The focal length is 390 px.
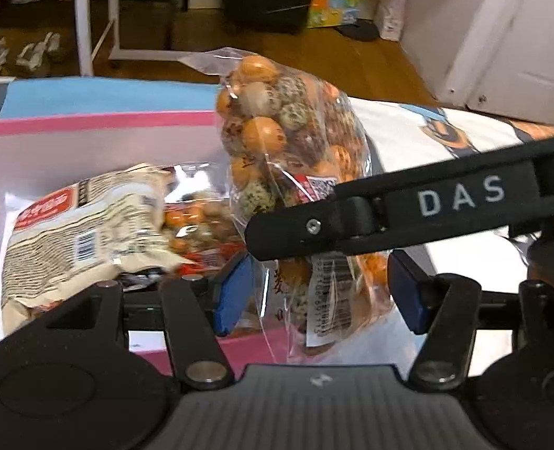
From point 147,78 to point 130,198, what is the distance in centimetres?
105.0

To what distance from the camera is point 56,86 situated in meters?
0.469

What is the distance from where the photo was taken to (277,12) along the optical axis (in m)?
1.423

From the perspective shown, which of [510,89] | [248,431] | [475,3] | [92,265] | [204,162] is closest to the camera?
[248,431]

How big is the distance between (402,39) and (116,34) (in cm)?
129.6

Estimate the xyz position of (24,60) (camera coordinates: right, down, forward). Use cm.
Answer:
(-90.0, -52.1, 106.6)

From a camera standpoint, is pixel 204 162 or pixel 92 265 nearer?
pixel 92 265

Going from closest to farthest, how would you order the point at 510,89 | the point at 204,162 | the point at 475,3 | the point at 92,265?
1. the point at 92,265
2. the point at 204,162
3. the point at 475,3
4. the point at 510,89

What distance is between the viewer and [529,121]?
1.492m

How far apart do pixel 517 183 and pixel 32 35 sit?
1679 millimetres

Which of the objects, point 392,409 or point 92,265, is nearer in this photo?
point 392,409

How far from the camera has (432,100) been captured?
1.439 meters

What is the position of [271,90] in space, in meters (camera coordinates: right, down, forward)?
(-0.003, -0.058, 0.163)

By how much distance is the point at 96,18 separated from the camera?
1.209 metres

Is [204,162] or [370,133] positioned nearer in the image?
[204,162]

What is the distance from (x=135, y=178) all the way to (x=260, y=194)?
0.216 m

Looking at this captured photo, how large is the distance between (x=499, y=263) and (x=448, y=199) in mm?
398

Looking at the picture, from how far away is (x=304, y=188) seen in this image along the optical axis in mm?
152

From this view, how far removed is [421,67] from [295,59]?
57.7cm

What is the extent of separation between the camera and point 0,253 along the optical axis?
308 millimetres

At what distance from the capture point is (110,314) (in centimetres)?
8.6

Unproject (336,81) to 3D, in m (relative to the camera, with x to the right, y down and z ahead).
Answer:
(0.220, -0.535, 1.383)

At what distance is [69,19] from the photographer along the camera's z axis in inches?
50.01
